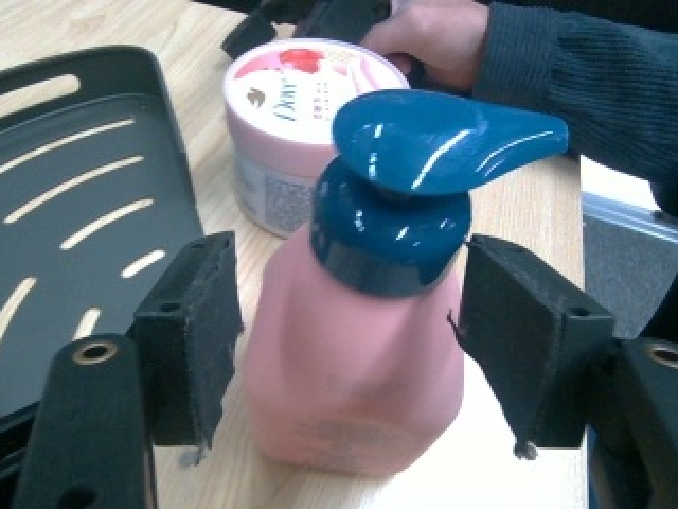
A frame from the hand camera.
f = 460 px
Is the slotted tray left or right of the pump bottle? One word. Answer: Left
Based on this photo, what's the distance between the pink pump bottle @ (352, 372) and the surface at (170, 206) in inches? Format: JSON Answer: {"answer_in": 7.1}
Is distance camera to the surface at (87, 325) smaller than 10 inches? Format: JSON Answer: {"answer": true}
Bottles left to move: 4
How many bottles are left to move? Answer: 4 bottles
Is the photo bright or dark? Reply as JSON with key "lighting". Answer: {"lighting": "bright"}
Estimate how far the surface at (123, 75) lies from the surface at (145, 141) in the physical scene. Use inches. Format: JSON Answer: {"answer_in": 2.1}
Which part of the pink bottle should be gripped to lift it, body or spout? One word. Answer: Body
